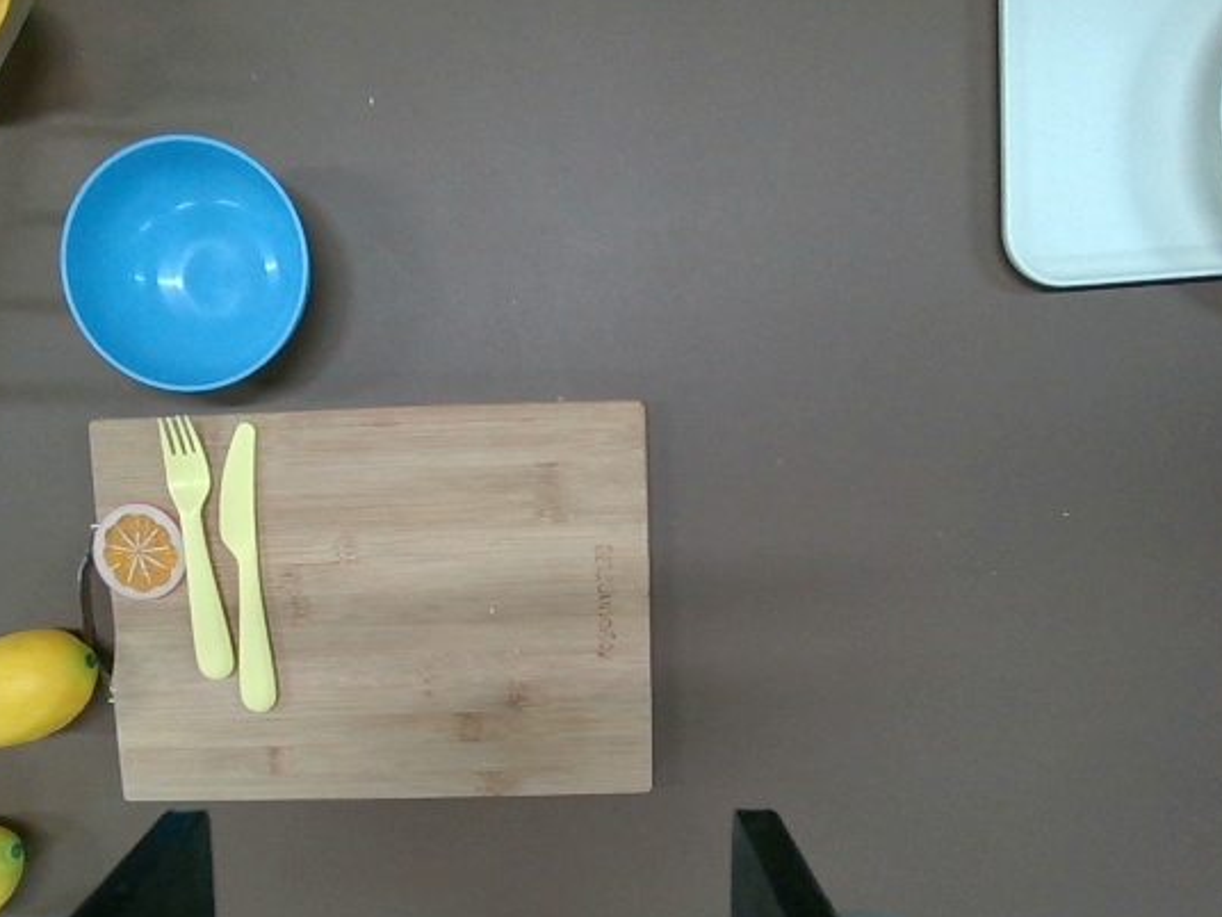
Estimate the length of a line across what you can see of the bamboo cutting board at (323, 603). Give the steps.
True size ≈ 32.4 cm
Edges: (115, 609), (648, 596)
Apparent size = √((648 − 115)² + (609 − 596)²) = 533 px
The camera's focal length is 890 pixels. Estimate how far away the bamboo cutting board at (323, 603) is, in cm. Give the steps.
Distance from the camera = focal length × true size / apparent size = 890 × 32.4 / 533 = 54.1 cm
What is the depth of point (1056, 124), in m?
0.499
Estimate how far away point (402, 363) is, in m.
0.527
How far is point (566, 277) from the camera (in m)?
0.519
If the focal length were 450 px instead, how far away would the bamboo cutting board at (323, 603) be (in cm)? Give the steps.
Distance from the camera = focal length × true size / apparent size = 450 × 32.4 / 533 = 27.4 cm
